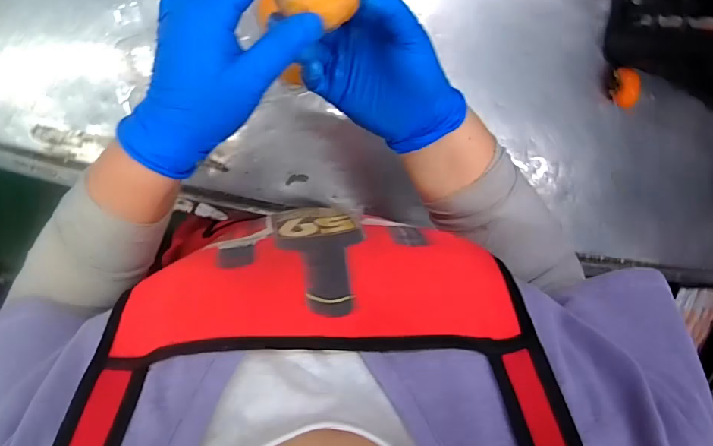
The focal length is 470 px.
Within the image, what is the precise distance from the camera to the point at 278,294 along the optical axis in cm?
24.4

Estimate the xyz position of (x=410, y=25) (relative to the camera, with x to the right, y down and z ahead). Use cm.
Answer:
(4.1, -12.7, 29.3)

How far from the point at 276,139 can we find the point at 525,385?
1.248 ft

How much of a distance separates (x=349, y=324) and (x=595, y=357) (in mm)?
144

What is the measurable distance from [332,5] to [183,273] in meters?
0.184

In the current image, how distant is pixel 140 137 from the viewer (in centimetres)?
24.2

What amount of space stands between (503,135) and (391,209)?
0.164 m

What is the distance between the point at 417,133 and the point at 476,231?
0.099 m

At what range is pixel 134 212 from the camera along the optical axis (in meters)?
0.266

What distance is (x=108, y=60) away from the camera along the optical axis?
0.426m

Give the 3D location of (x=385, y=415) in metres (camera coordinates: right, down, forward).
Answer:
(0.019, 0.089, 0.206)

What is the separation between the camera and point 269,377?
21.6 cm

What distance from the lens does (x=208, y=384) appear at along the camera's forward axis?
0.203 metres

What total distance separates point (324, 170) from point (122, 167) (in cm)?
29.6

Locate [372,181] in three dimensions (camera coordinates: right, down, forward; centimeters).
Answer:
(1.8, -4.8, 55.1)

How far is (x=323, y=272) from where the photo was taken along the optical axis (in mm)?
261

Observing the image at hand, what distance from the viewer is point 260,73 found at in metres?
0.253

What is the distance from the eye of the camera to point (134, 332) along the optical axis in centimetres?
22.0
